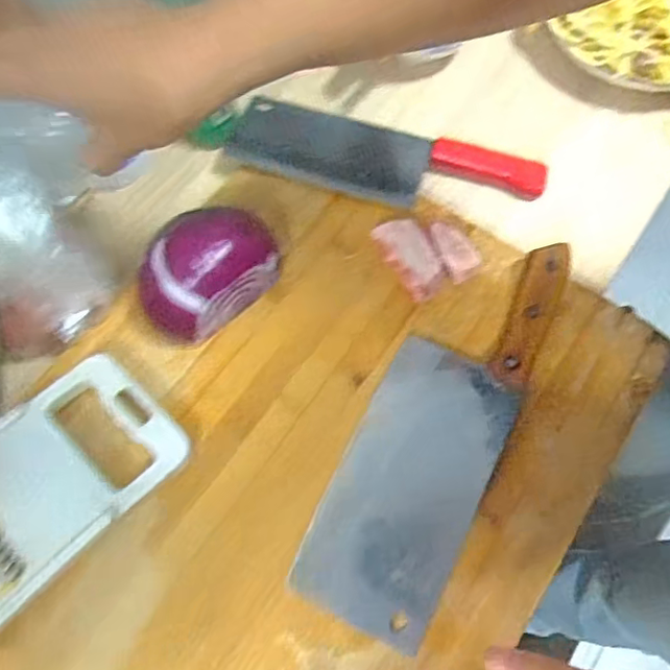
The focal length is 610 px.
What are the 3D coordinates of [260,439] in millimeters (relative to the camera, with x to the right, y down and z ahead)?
(-51, 72, 422)

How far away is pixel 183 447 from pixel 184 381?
0.169 feet

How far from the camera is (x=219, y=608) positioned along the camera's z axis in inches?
14.96

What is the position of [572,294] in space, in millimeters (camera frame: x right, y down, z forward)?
(179, -30, 462)

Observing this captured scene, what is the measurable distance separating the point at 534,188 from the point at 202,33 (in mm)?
343

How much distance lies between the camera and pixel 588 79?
21.36 inches

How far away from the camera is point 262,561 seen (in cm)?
39.3

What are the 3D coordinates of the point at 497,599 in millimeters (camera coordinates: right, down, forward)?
(102, 166, 386)

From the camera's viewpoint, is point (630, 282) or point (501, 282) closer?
point (501, 282)

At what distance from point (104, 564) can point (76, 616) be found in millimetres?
33

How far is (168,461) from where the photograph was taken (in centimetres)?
40.4

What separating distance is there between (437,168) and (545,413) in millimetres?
225

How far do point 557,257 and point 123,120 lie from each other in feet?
1.023

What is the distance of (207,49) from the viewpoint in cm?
25.4

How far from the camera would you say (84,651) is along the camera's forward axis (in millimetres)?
371

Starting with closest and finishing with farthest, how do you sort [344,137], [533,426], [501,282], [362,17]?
[362,17], [533,426], [501,282], [344,137]

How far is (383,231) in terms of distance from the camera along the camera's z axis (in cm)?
46.8

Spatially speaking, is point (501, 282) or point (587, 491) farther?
point (501, 282)

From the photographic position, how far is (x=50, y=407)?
41.0 centimetres

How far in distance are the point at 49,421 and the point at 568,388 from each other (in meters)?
0.353

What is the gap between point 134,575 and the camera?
0.387 m

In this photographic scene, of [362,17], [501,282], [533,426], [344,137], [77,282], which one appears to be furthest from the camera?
[344,137]

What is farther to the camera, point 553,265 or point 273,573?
point 553,265
